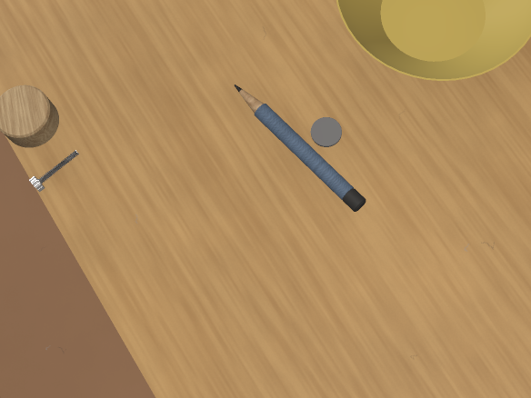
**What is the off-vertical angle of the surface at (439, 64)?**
40 degrees

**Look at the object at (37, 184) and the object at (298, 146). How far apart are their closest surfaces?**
0.103 metres

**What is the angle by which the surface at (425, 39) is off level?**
0 degrees

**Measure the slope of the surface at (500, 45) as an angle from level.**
53 degrees

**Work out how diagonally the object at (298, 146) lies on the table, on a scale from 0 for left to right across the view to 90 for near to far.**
46 degrees

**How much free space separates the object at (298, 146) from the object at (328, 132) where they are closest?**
0.005 metres

